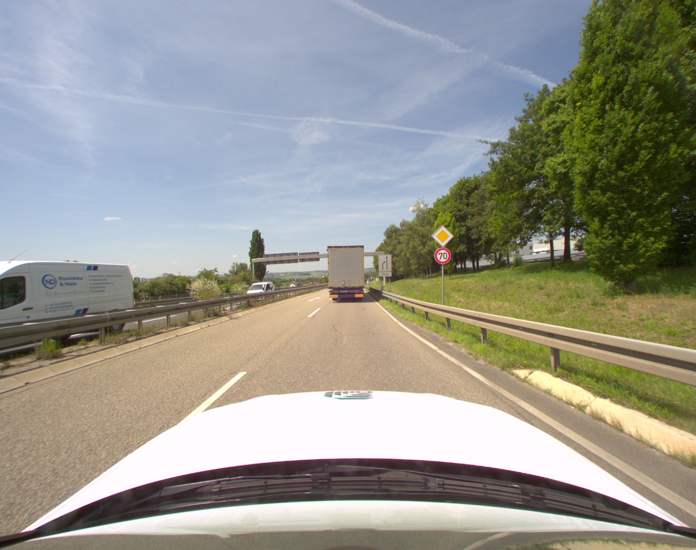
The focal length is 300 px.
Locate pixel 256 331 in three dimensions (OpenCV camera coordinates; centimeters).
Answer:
(-290, 176, 926)

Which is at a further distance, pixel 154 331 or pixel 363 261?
pixel 363 261

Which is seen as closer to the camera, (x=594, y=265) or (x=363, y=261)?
(x=594, y=265)

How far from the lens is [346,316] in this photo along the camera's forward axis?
1254 cm

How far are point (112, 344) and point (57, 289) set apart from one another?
2.74 metres

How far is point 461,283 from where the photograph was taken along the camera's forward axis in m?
22.2

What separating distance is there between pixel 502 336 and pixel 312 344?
433 cm

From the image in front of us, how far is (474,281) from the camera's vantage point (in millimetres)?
20682

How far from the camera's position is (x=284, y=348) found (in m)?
6.69

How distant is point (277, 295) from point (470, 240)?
2980 centimetres

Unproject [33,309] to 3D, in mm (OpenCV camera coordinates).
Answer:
(-7916, 868, 7331)

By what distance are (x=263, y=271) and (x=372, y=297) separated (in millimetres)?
38834

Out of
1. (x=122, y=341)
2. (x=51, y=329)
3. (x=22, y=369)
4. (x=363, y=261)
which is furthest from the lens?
(x=363, y=261)

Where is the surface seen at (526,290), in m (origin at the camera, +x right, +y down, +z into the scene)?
(7.86, 0.69, 13.11)

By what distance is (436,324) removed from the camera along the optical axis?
9.01m

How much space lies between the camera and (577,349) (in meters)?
3.67

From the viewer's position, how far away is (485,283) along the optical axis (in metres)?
18.4

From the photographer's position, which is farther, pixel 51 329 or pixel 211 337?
pixel 211 337

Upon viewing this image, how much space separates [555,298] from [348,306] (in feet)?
34.8

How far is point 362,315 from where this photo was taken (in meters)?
13.1

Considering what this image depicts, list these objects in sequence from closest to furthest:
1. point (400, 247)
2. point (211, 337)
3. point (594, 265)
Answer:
1. point (211, 337)
2. point (594, 265)
3. point (400, 247)

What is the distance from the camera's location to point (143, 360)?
5.93 metres

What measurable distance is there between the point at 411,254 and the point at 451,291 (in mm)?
21162
